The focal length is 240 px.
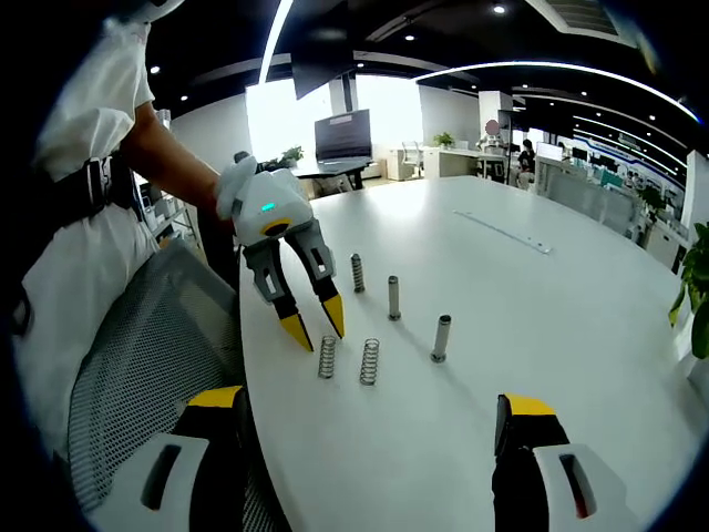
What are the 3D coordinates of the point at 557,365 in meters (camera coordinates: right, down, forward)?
(0.223, 0.094, 0.192)

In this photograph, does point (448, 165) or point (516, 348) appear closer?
point (516, 348)

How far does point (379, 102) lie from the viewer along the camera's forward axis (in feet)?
12.08

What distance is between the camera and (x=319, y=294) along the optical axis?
24.9cm

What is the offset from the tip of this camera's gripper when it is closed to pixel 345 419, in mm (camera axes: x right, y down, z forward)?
(-22, 61, 62)

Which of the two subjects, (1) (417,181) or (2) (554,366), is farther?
(1) (417,181)

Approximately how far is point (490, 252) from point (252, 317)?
0.43 m

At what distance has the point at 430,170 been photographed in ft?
11.94

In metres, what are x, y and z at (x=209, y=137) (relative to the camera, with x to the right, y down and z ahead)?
(-2.644, -2.488, 2.782)

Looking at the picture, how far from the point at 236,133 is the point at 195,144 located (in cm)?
77.9

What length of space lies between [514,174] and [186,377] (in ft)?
15.77

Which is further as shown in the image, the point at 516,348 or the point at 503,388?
the point at 516,348

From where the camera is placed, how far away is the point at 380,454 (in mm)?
157

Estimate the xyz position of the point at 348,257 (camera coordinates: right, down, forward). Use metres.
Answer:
(-0.030, -0.048, 0.433)

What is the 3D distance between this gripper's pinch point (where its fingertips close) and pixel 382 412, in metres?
0.09

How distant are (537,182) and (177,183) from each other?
219.0cm

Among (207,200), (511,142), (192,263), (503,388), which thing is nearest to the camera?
(503,388)

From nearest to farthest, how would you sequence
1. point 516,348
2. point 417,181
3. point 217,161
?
point 516,348 → point 417,181 → point 217,161

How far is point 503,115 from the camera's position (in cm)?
253.9

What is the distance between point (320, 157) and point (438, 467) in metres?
1.22

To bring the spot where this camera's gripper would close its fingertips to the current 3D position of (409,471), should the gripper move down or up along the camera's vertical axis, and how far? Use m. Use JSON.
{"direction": "down", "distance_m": 0.088}

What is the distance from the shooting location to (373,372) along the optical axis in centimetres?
22.4

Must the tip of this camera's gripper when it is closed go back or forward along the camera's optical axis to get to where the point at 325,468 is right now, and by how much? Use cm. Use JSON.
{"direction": "forward", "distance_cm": 2.3}

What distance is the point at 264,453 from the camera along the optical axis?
0.513 feet

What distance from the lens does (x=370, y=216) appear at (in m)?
0.61

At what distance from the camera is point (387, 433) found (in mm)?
172

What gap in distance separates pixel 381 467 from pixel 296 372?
13.3cm
